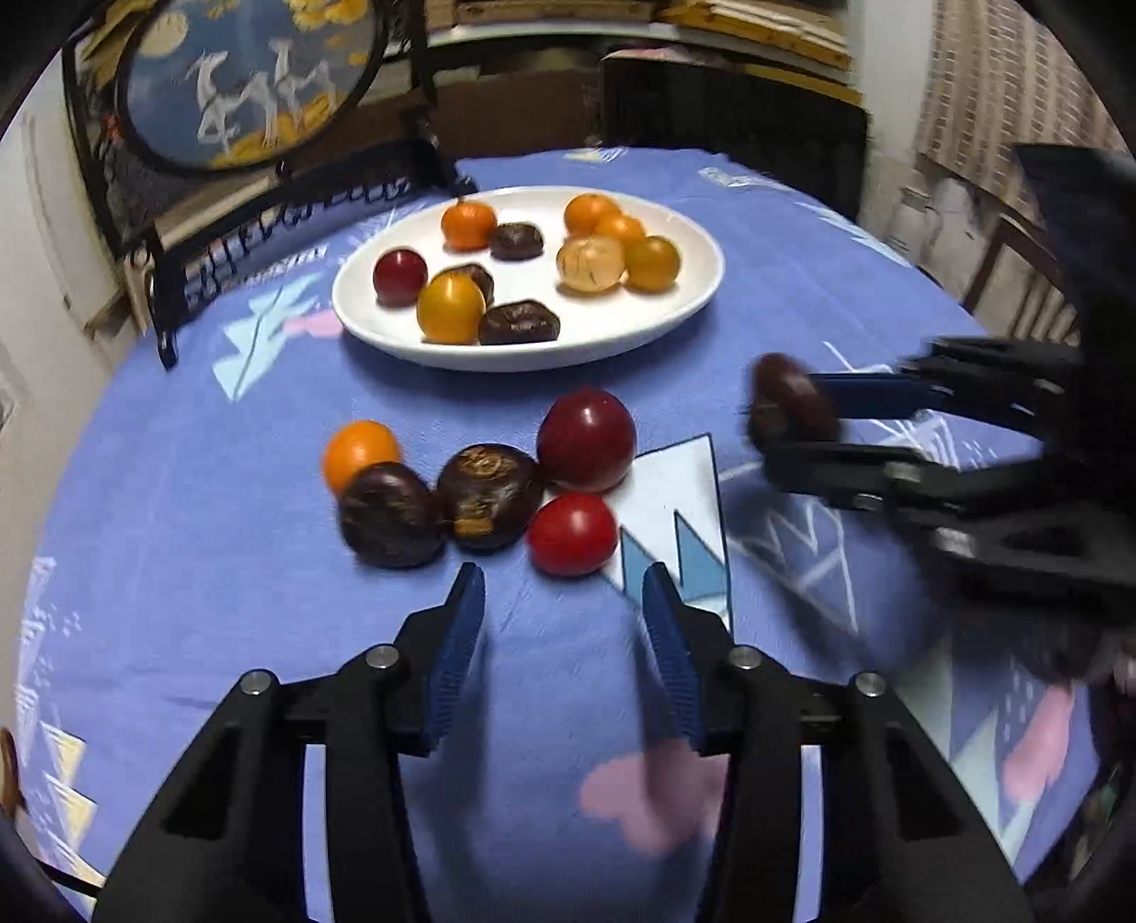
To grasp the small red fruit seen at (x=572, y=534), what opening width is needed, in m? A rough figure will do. 0.03 m
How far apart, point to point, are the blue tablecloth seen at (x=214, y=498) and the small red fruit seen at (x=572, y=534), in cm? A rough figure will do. 20 cm
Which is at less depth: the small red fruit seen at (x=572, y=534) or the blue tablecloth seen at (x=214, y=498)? The small red fruit
